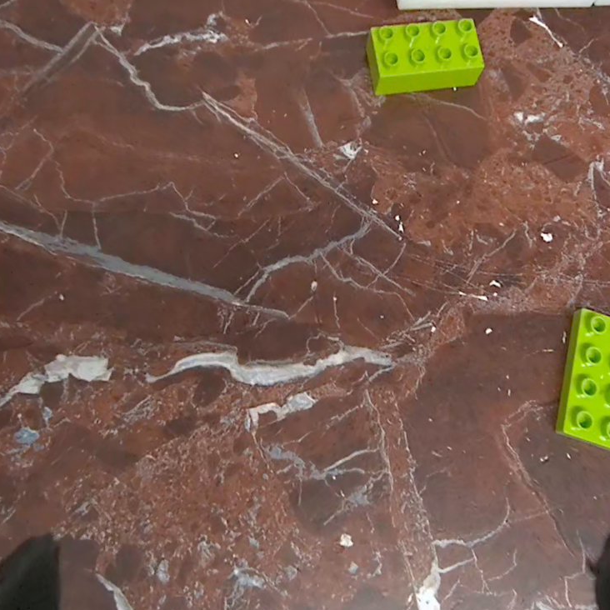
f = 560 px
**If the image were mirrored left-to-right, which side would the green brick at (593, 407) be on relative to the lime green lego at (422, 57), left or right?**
Left.

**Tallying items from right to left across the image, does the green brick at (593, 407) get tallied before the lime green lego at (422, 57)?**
Yes.

